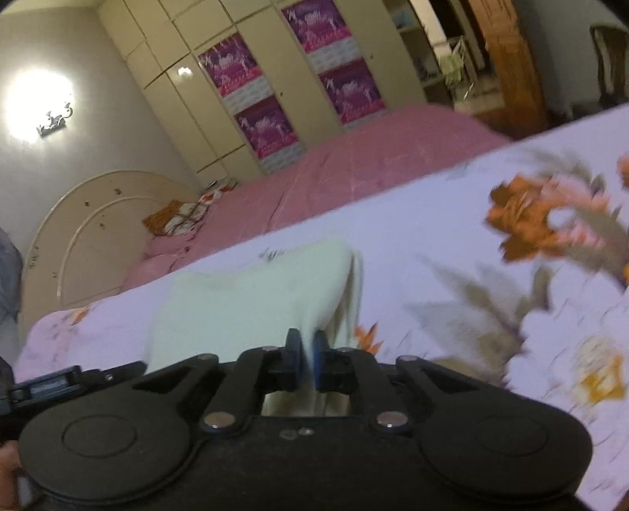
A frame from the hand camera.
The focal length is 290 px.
the pink bed near column 354, row 165 vs the spot at column 508, row 324, which is further away
Answer: Of the pink bed near column 354, row 165 and the spot at column 508, row 324, the more remote from the camera is the pink bed near column 354, row 165.
Of the spot at column 510, row 170 and the spot at column 339, row 195, which is a longer way from the camera?
Answer: Between the spot at column 510, row 170 and the spot at column 339, row 195, the greater distance from the camera belongs to the spot at column 339, row 195.
